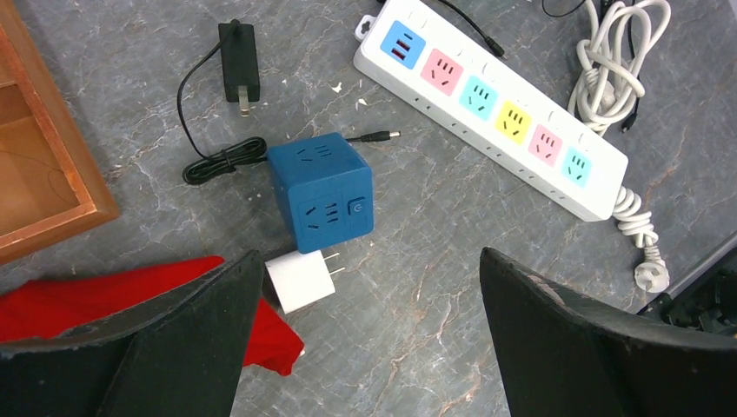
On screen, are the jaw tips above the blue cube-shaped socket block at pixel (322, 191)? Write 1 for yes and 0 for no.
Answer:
0.
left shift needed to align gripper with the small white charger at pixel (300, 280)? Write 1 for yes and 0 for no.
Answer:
1
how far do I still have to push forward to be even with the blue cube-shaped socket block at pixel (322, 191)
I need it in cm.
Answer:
8.4 cm.
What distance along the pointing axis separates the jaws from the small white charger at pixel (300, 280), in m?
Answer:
0.058 m from the fingertips.
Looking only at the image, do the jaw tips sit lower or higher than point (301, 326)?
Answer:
The jaw tips are higher in the image.
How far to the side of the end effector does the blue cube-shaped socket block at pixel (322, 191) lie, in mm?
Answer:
31 mm to the left.
